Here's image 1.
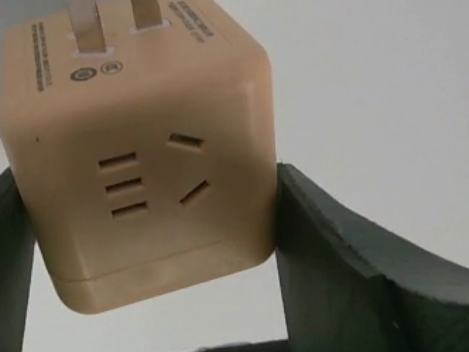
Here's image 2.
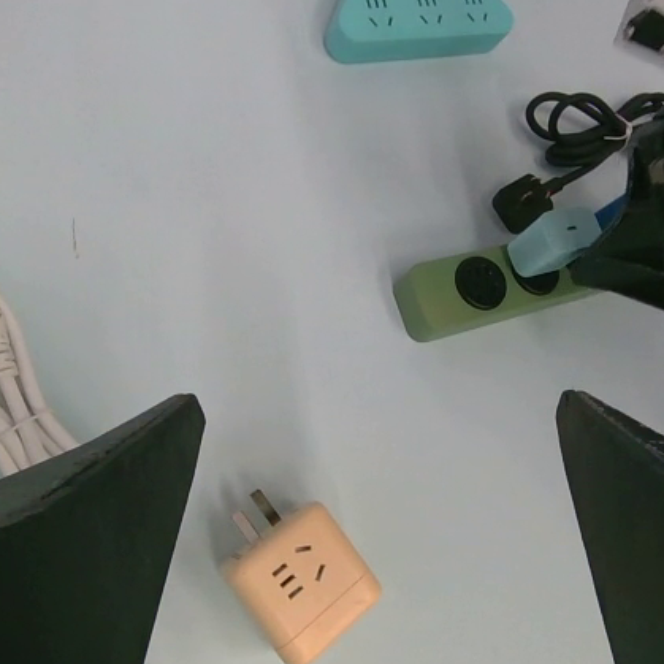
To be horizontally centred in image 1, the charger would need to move right.
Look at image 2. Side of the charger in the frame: right.
